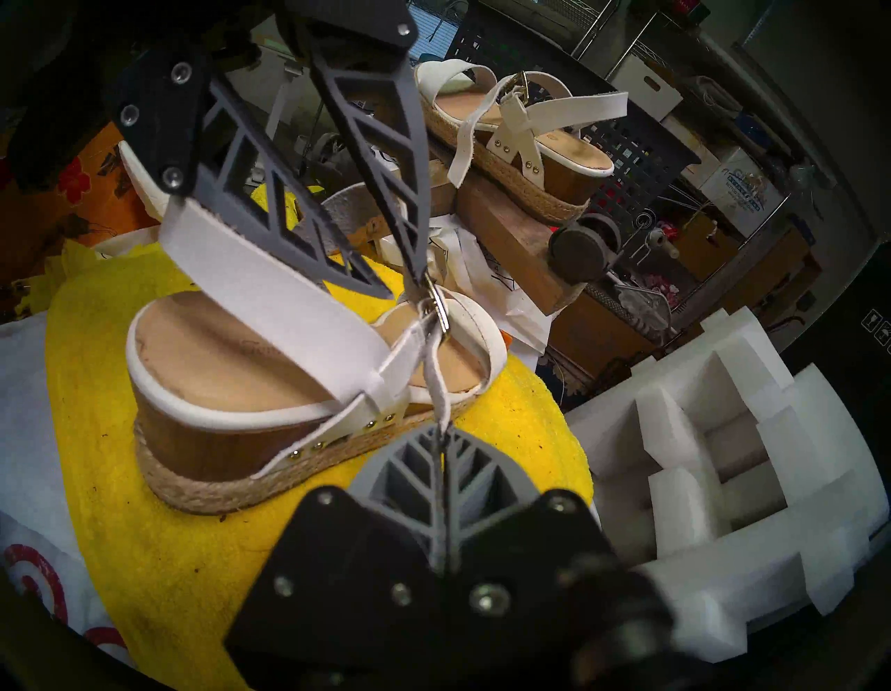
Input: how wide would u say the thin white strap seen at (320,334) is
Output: around 1.9 centimeters
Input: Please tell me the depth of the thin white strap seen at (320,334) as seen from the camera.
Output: around 9.1 centimeters
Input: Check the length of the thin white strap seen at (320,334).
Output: around 7.6 centimeters
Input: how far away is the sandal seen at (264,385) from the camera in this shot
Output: around 9.2 centimeters
